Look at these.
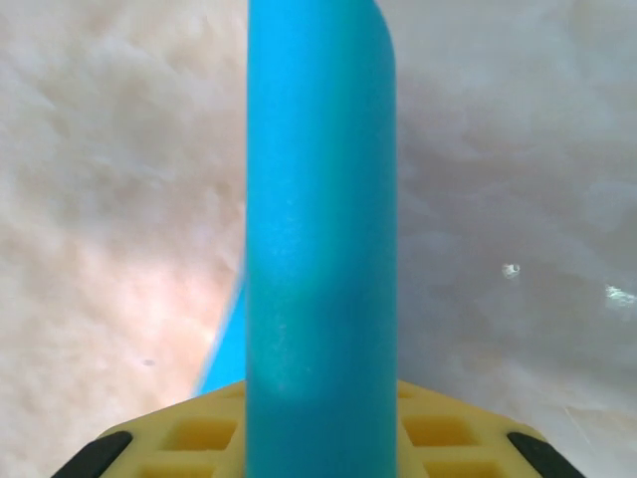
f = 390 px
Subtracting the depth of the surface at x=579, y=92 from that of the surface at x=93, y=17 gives 120 millimeters.
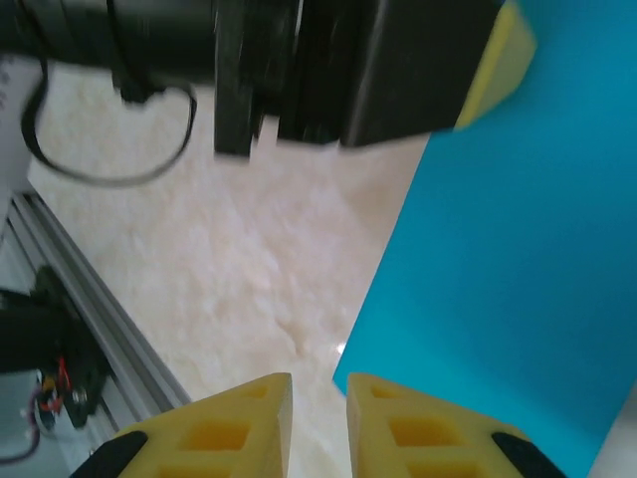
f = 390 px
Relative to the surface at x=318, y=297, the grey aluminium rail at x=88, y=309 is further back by 161 millimeters.
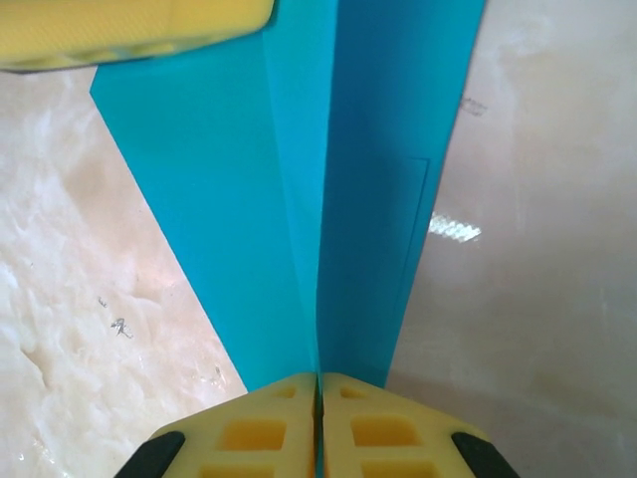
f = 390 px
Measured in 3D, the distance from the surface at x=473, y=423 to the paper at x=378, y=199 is 52 millimeters.
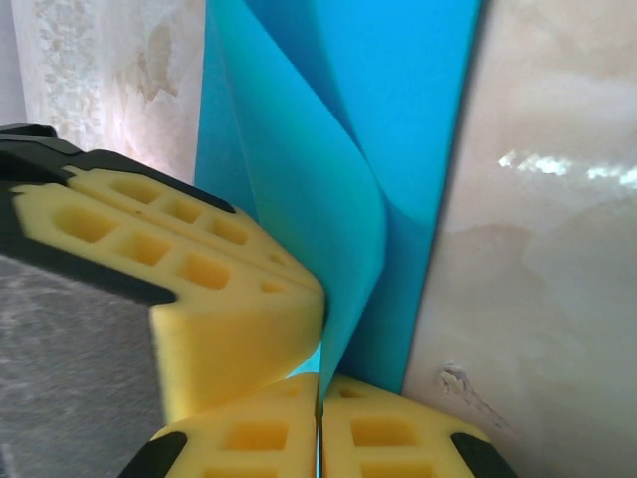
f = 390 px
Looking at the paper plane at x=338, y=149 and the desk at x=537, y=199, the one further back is the paper plane.
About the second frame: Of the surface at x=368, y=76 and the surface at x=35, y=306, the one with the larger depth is the surface at x=35, y=306.
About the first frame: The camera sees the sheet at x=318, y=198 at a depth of 49 millimeters.
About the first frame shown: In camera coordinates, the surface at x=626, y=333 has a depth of 109 millimeters.
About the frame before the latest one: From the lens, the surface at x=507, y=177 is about 78 millimeters away.
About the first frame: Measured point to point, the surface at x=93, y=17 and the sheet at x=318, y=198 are 268 millimeters apart.
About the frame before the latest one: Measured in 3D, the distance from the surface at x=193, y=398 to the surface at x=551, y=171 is 114 millimeters.
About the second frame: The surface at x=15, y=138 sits 532 millimeters from the camera.
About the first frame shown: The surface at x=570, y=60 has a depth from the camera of 117 millimeters.
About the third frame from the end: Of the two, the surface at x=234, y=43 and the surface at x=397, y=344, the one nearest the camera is the surface at x=234, y=43.
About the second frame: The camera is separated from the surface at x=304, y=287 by 204 millimeters.
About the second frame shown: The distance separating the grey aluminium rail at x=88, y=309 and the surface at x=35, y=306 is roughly 51 millimeters.
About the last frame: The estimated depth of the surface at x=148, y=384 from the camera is 66 millimeters.
